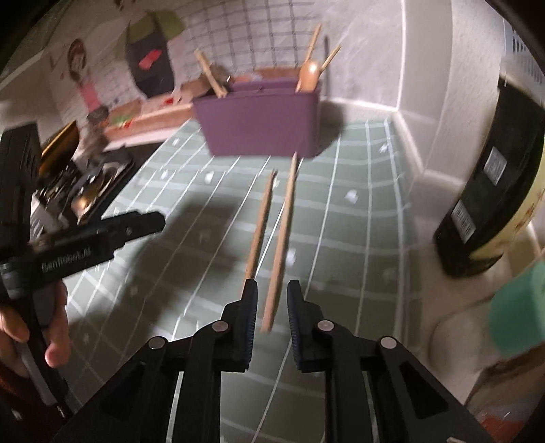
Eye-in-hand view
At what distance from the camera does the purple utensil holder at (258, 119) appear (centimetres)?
around 25.5 centimetres

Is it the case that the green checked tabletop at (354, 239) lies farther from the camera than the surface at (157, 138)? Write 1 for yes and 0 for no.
0

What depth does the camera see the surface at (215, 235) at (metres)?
around 0.228 metres

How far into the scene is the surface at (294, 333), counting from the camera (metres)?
around 0.081 metres

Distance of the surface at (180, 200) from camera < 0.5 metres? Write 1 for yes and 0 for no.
1

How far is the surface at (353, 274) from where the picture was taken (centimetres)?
around 18.1 centimetres

